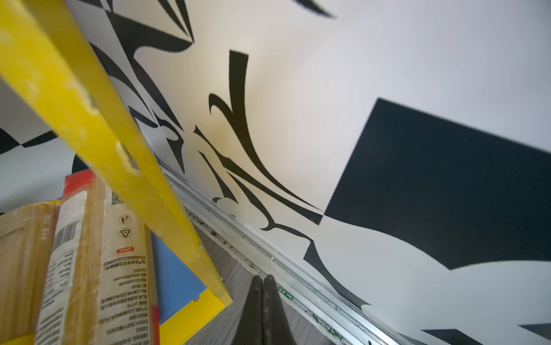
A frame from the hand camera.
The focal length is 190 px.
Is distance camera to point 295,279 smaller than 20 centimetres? no
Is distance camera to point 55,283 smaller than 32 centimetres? yes
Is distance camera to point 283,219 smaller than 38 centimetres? yes
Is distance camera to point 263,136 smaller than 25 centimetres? yes
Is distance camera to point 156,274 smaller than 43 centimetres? yes
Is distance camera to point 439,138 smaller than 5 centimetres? no
